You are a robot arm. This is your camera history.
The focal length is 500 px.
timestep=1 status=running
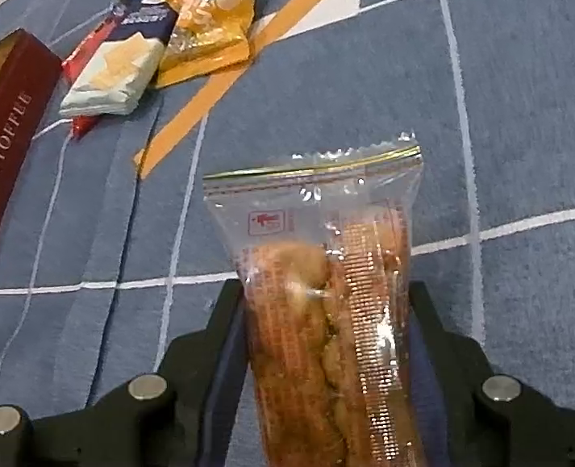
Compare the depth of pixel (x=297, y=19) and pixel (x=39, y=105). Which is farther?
Pixel (x=39, y=105)

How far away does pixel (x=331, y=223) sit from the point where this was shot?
115 millimetres

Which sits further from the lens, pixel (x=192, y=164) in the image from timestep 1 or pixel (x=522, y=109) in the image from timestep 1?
Pixel (x=192, y=164) in the image from timestep 1

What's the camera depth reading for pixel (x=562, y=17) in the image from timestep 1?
160 millimetres

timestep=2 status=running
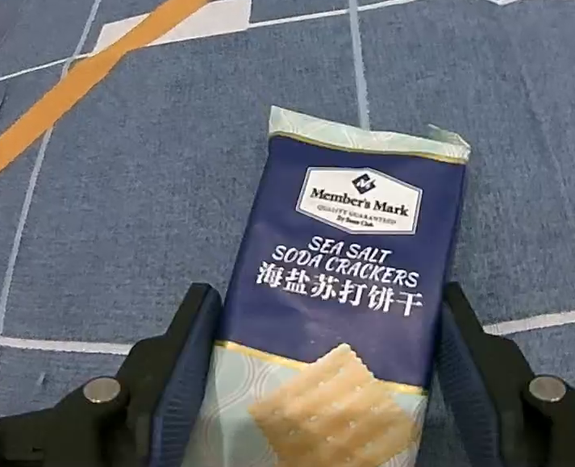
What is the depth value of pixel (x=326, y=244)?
117 millimetres

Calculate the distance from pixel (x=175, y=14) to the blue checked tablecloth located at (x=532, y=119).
153 millimetres

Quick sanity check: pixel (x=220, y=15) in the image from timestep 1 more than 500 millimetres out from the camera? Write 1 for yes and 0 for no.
0

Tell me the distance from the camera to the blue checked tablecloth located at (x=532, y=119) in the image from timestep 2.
143 millimetres

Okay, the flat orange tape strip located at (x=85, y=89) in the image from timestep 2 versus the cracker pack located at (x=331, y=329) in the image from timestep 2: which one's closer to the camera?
The cracker pack

